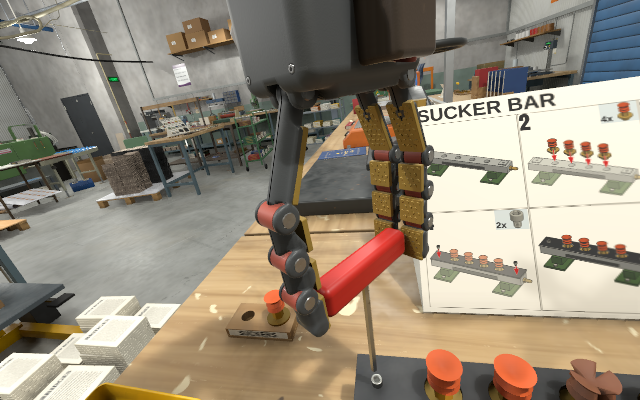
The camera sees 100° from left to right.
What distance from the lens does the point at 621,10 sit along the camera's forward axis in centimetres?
298.8

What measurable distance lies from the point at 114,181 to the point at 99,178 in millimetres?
2931

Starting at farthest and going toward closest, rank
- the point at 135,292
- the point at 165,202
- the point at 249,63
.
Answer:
the point at 165,202 > the point at 135,292 > the point at 249,63

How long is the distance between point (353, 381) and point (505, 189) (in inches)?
12.45

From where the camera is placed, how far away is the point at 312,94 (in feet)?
0.401

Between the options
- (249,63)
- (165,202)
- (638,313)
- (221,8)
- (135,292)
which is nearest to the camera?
(249,63)

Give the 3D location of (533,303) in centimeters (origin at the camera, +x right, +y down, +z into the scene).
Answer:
(27.5, 13.4, 34.6)

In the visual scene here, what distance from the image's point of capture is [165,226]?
10.165ft

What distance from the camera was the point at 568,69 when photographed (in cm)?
398.7

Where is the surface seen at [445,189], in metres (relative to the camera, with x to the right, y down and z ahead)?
(0.181, -0.015, 0.387)

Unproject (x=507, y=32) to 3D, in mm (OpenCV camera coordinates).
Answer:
(3972, -3549, 5685)

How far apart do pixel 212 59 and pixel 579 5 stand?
24.382ft

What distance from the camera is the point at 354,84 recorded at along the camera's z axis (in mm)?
125

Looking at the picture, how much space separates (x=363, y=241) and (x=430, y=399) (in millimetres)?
358

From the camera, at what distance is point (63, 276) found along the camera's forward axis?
7.850 ft

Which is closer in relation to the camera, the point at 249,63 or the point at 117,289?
the point at 249,63

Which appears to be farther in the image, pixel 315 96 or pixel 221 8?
pixel 221 8

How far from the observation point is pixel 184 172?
5.035 meters

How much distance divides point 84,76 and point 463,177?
1043.4 cm

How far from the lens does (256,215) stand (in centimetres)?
13.5

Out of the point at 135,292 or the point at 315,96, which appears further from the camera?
the point at 135,292

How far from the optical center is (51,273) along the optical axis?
8.134 feet

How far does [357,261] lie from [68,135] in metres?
11.656
